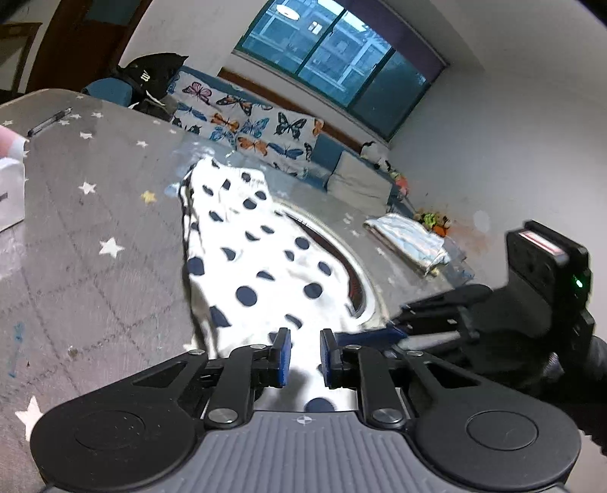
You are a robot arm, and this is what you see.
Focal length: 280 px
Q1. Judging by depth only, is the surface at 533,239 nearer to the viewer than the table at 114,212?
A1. yes

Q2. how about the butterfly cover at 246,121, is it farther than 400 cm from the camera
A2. no

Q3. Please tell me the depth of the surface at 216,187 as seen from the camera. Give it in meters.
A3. Approximately 0.374 m.

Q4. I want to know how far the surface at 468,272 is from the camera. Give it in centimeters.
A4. The depth is 187.1 cm.

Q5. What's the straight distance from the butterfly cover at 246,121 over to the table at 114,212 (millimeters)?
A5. Around 1766 mm.

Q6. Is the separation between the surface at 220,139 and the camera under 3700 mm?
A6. yes

